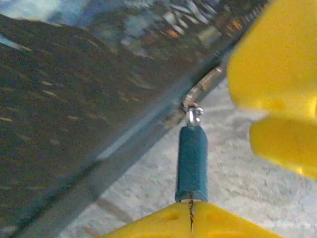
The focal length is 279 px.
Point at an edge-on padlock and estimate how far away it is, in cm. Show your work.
Pixel: (191, 160)
Edges: (178, 154), (207, 154)
Apparent span = 207 - 178 = 29 px
Actual span ≈ 1.1 cm
Depth = focal length * actual span / apparent span = 279 * 1.1 / 29 = 10.6 cm
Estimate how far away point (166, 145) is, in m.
0.148
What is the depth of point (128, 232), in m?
0.071
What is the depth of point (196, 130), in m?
0.110
